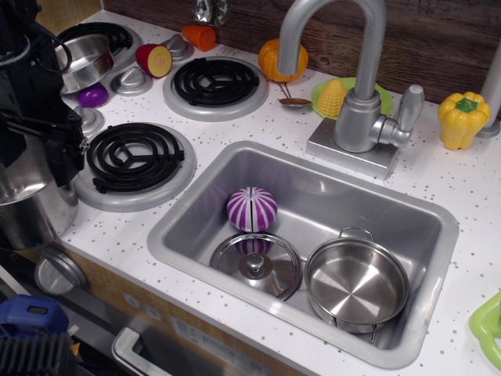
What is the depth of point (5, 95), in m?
0.322
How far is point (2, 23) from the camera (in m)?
0.285
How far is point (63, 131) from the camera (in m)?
0.337
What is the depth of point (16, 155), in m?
0.393
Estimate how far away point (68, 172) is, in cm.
36.2
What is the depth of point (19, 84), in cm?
31.6
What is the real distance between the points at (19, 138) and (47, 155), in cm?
6.1
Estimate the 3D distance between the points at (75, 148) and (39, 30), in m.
0.083
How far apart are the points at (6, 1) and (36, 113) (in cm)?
7.6
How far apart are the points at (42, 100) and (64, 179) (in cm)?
6.1
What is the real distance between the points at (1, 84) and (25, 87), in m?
0.015
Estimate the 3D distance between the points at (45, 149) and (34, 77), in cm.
5.1
